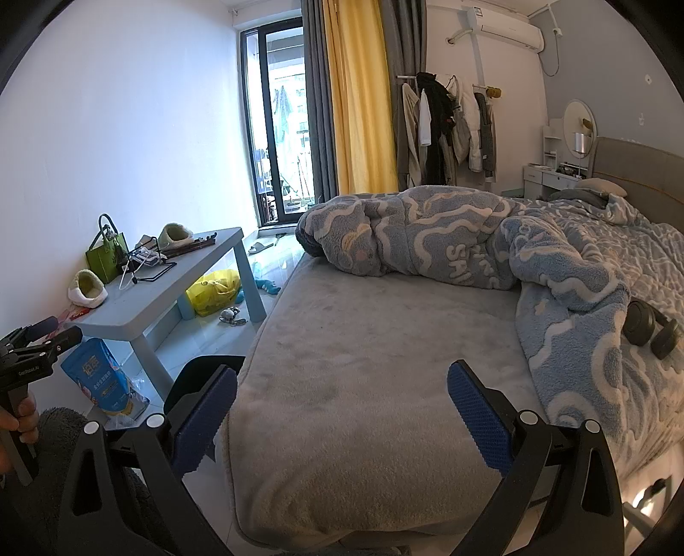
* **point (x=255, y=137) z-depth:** 2190 mm
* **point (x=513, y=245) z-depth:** 411 mm
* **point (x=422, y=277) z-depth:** 558 mm
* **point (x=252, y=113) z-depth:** 2063 mm
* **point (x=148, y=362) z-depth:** 518 mm
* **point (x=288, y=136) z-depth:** 2204 mm
